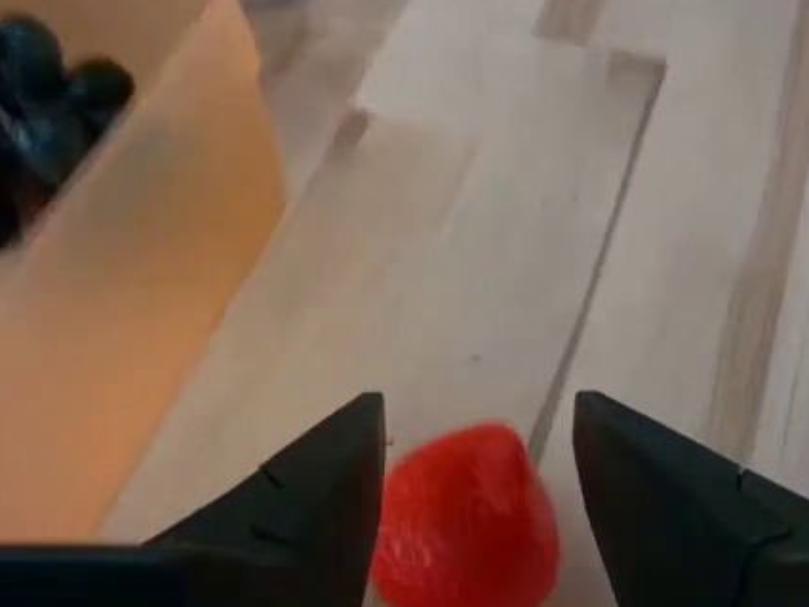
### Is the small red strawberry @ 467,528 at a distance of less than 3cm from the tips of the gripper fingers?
Yes.

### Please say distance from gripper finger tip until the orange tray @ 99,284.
Approx. 7.6cm.

